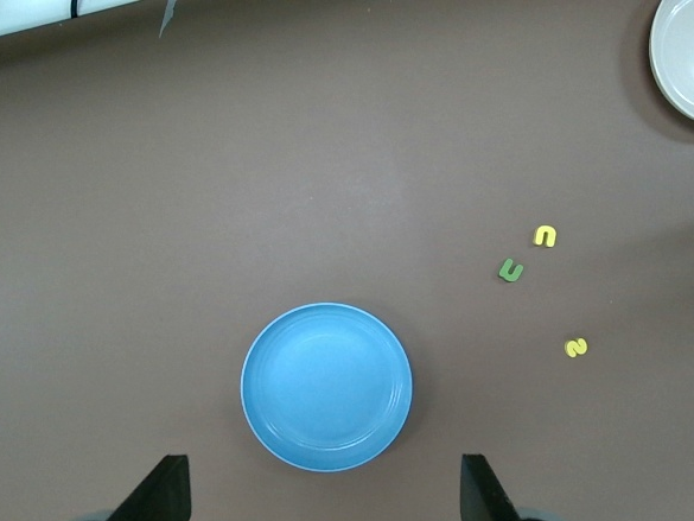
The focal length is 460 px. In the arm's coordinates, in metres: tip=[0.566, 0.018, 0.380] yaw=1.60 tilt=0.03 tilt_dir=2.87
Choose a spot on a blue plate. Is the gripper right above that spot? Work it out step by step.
Blue plate: at (326, 382)
Where the gripper would land: (345, 323)
Error right in the image ≈ -0.024 m
Error up in the image ≈ -0.070 m
Image right, in the arm's axes = (cos(yaw), sin(yaw)) = (cos(1.60), sin(1.60)) = (-0.029, 1.000)
Image up, in the arm's axes = (-sin(yaw), cos(yaw)) = (-1.000, -0.029)
Move = error right * image right + error up * image up = -0.024 * (-0.029, 1.000) + (-0.070) * (-1.000, -0.029) = (0.071, -0.022) m
New position = tip + move = (0.566, 0.018) + (0.071, -0.022) = (0.637, -0.004) m
Distance to move = sqrt(0.071^2 + (-0.022)^2) = 0.074 m
Lined up (within 0.02 m)? 0.074 >= 0.02, so no
